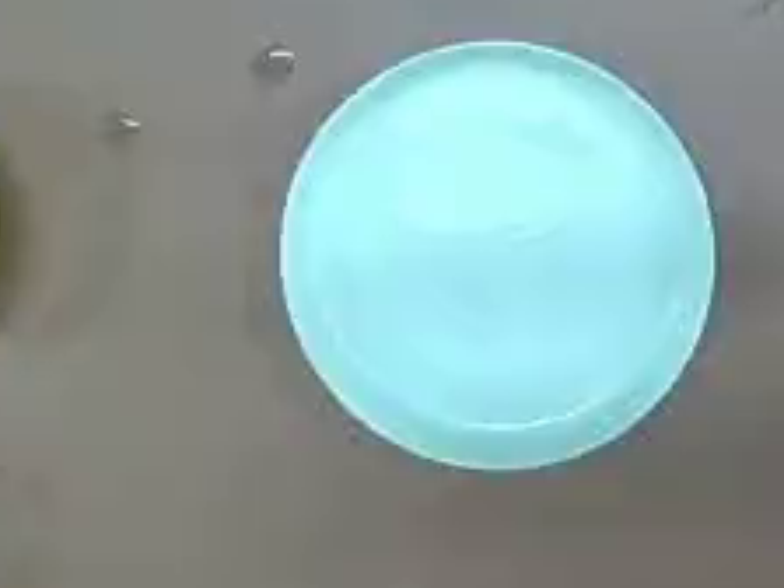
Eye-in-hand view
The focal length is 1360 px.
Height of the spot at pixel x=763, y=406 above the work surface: 0.000 metres
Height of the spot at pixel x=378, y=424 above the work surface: 0.016 metres
